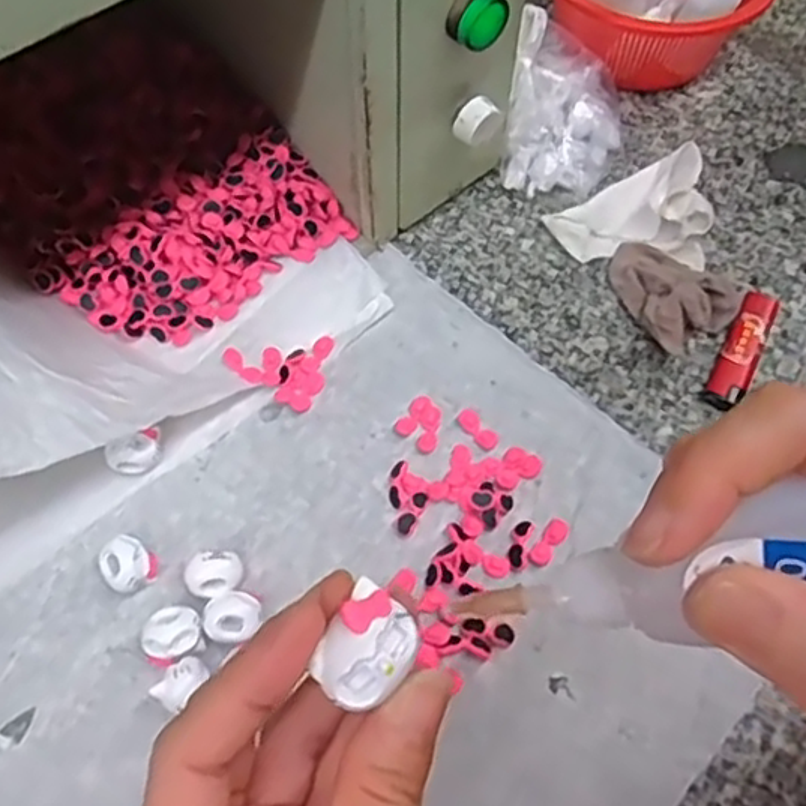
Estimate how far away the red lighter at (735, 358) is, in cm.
45.5
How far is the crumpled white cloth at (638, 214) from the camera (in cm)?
50.6
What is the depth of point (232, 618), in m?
0.365
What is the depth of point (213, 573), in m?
0.375
